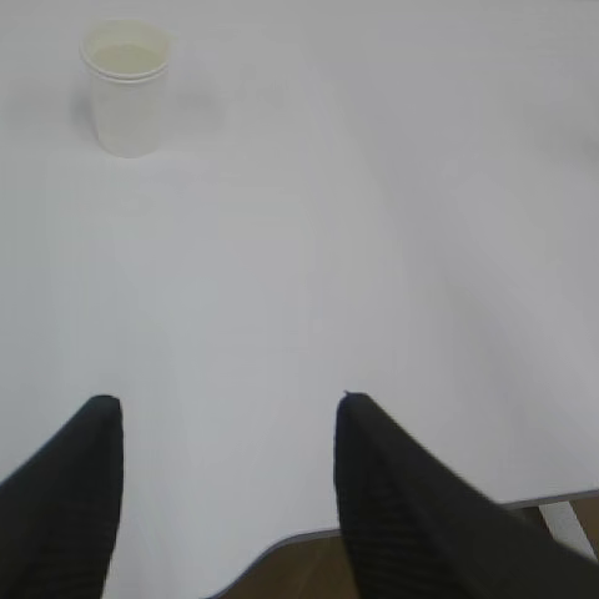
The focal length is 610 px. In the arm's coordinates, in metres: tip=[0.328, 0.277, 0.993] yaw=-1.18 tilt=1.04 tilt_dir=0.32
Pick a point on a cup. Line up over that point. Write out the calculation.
Cup: at (125, 53)
Where the gripper would land: below the picture
Offset right in the picture ≈ -0.061 m
Offset up in the picture ≈ 0.394 m
Picture right, in the arm's axes = (cos(yaw), sin(yaw)) = (cos(-1.18), sin(-1.18)) = (0.381, -0.925)
Picture up, in the arm's axes = (-sin(yaw), cos(yaw)) = (0.925, 0.381)
Move = offset right × picture right + offset up × picture up = -0.061 × (0.381, -0.925) + 0.394 × (0.925, 0.381) = (0.341, 0.207) m
Target = tip + move = (0.328, 0.277) + (0.341, 0.207) = (0.669, 0.484) m
Length of the move = √(0.341² + 0.207²) = 0.399 m
Lined up already (within 0.02 m)? 0.399 ≥ 0.02, so no
